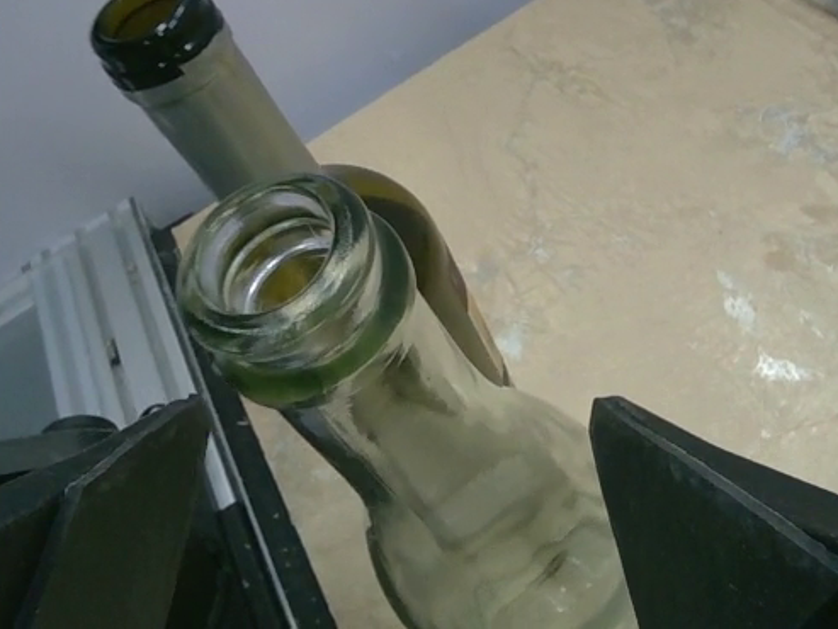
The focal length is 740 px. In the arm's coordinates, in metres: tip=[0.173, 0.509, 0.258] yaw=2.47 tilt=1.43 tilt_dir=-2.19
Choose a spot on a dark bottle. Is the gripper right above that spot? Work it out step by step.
Dark bottle: at (172, 60)
Going straight down, the gripper lands at: (397, 411)
Error right in the image: about -0.035 m
Error up in the image: about 0.064 m
Image right, in the arm's axes = (cos(yaw), sin(yaw)) = (cos(2.47), sin(2.47)) = (-0.783, 0.622)
Image up, in the arm's axes = (-sin(yaw), cos(yaw)) = (-0.622, -0.783)
Move = error right * image right + error up * image up = -0.035 * (-0.783, 0.622) + 0.064 * (-0.622, -0.783) = (-0.012, -0.072) m
New position = tip + move = (0.173, 0.509) + (-0.012, -0.072) = (0.161, 0.437) m
Distance to move = sqrt((-0.012)^2 + (-0.072)^2) = 0.073 m
Lined up (within 0.02 m)? 0.073 >= 0.02, so no
